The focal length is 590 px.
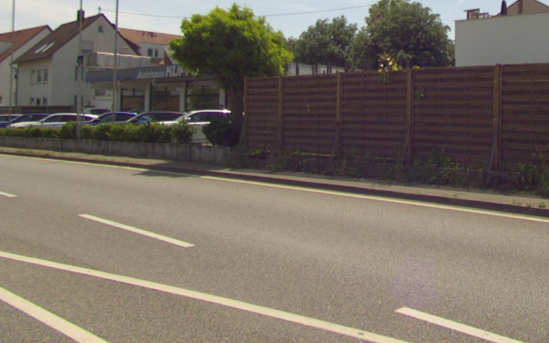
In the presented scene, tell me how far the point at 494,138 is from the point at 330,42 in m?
50.1

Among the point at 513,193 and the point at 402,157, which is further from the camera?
the point at 402,157

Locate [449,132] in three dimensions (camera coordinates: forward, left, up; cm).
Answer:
(1062, -323, 67)

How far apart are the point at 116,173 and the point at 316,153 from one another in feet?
17.9

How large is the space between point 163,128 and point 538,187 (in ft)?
40.3

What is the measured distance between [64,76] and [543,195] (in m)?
58.7

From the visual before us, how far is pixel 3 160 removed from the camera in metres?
21.6

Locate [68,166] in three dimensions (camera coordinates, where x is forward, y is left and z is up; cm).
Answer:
(1848, 591, 22)

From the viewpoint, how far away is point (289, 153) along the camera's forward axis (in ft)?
46.1

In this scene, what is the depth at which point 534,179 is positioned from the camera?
9.12 meters

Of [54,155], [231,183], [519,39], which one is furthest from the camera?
[54,155]

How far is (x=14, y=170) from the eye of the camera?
1724 centimetres

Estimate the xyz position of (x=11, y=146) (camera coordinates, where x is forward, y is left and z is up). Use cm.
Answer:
(2770, 1125, 118)

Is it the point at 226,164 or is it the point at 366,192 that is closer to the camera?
the point at 366,192

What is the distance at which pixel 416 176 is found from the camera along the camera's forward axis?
10.8 metres

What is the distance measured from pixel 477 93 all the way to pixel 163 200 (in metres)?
5.73

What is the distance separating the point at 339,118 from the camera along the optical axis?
12587mm

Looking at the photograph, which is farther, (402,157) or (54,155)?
(54,155)

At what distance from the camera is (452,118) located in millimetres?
10548

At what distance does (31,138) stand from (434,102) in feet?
66.1

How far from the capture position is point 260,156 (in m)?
14.2

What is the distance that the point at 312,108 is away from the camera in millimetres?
13220

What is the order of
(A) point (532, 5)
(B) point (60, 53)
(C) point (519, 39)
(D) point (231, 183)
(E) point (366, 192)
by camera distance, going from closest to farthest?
(E) point (366, 192) < (D) point (231, 183) < (C) point (519, 39) < (A) point (532, 5) < (B) point (60, 53)
